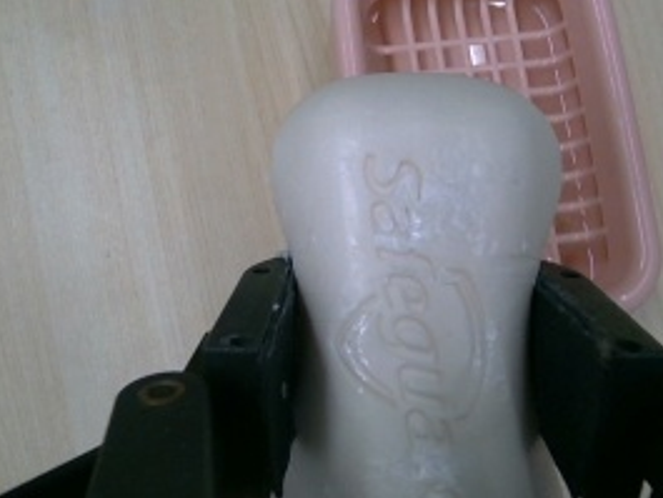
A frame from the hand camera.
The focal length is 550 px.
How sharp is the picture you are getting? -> It is somewhat soft and grainy rather than crisp.
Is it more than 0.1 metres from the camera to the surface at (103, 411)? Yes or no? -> yes
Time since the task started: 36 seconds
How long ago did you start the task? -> 36 seconds ago
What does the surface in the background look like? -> It is pale with a fine wood grain.
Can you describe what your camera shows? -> My black gripper jaws are around a white bar of soap above a light wood-grain surface, with a pink slotted tray behind it.
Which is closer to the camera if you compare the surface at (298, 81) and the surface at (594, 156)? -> the surface at (594, 156)
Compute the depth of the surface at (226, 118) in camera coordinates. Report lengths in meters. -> 0.193 metres
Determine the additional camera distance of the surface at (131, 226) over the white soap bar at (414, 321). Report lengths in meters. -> 0.118 metres
